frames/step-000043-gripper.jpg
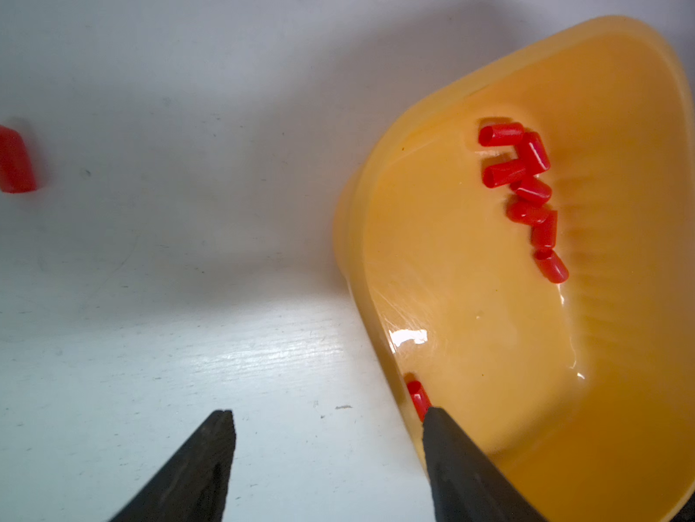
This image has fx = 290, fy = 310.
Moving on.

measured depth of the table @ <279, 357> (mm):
158
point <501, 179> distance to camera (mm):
173
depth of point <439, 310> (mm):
181
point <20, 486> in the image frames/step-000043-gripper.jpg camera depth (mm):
130
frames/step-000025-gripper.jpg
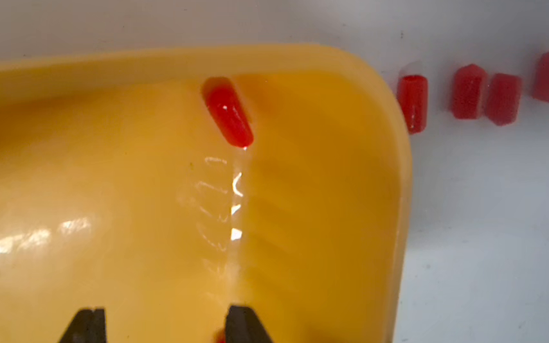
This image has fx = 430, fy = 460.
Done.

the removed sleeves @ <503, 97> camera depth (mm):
236
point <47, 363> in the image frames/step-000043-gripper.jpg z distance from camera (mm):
125
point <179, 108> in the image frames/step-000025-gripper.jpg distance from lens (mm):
155
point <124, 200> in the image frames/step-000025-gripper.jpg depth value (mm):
158
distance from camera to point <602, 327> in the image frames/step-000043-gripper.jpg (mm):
200
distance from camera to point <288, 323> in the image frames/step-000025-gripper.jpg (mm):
188
